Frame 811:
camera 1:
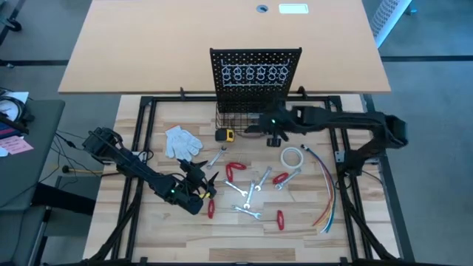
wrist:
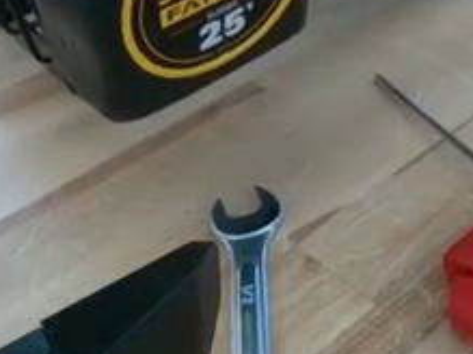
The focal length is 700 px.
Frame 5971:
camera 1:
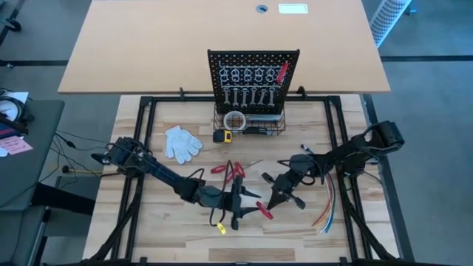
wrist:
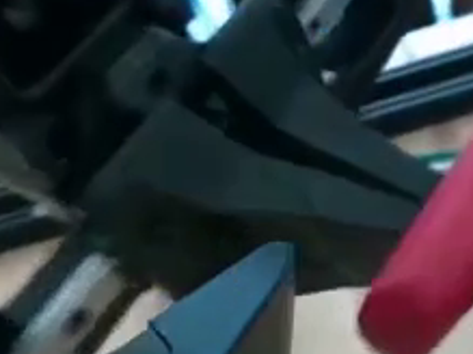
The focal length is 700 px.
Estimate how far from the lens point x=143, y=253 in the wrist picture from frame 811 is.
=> Approximately 10.2 inches.
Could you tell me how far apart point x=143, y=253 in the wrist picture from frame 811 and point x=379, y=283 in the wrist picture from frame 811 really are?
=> Approximately 3.4 inches.
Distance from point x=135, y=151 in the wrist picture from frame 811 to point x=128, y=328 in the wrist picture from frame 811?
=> Approximately 9.0 inches.
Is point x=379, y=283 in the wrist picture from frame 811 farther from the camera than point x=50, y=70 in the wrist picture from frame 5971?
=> Yes.
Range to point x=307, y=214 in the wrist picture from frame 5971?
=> Approximately 5.8 inches.
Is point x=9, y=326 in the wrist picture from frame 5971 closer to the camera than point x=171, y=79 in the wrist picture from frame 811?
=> Yes.
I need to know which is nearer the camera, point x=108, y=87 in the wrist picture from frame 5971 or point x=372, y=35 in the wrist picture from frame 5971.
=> Point x=108, y=87 in the wrist picture from frame 5971.
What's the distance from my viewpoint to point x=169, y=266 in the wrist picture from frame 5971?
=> Approximately 6.6 inches.
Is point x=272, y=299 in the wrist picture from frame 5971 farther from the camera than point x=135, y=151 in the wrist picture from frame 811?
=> No.
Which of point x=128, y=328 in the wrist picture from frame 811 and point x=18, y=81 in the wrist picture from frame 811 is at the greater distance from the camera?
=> Point x=18, y=81 in the wrist picture from frame 811.
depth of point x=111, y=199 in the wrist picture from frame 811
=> Approximately 11.2 inches.
